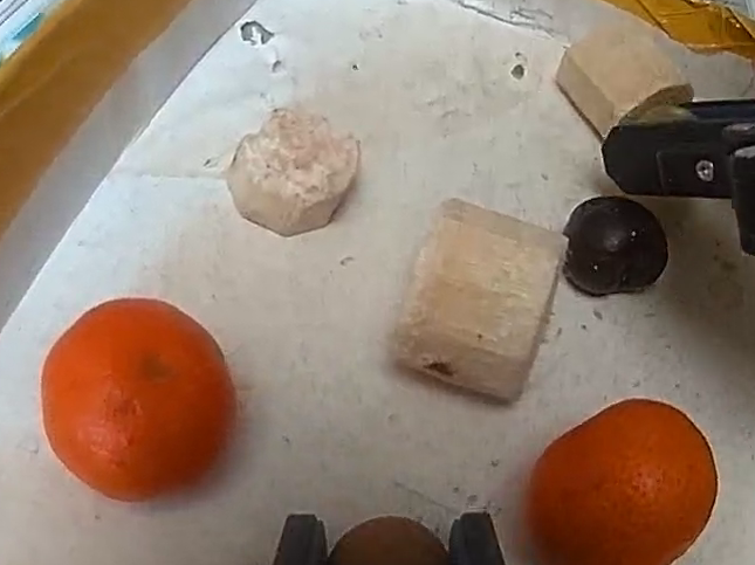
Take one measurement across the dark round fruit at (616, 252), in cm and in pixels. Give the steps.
True size ≈ 2.4 cm
Endpoints: (616, 195), (616, 295)
Apparent size = 295 − 195 = 100 px
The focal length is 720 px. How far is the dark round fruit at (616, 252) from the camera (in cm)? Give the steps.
Depth = focal length × true size ÷ apparent size = 720 × 2.4 ÷ 100 = 17.3 cm
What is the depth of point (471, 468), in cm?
14.2
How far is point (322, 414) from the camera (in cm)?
14.3
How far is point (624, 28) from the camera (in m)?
0.189
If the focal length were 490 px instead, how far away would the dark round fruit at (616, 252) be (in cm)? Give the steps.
Depth = focal length × true size ÷ apparent size = 490 × 2.4 ÷ 100 = 11.8 cm
